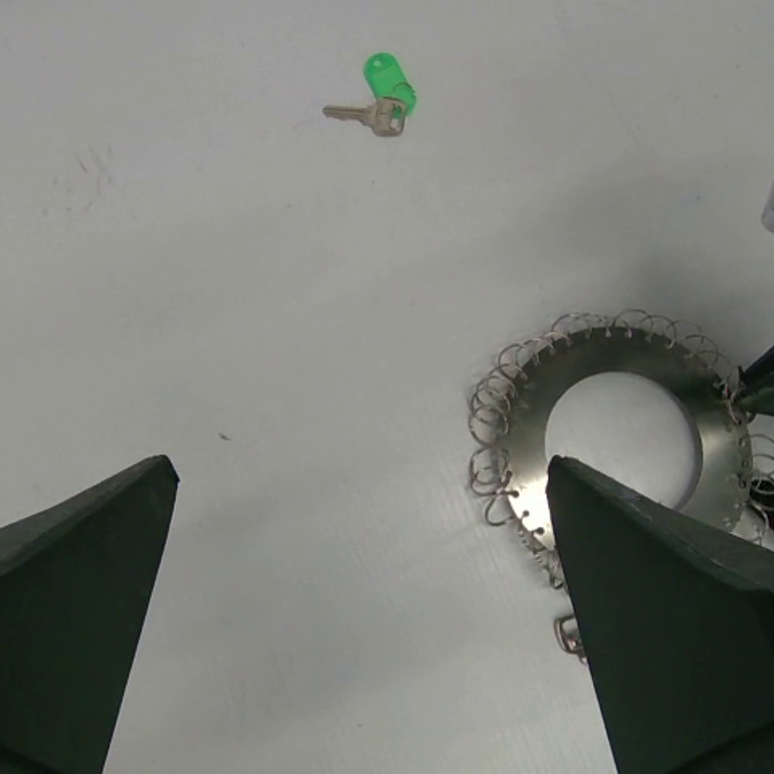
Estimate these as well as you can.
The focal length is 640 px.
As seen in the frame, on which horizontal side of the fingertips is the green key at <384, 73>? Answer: right
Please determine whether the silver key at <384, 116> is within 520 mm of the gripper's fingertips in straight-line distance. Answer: yes
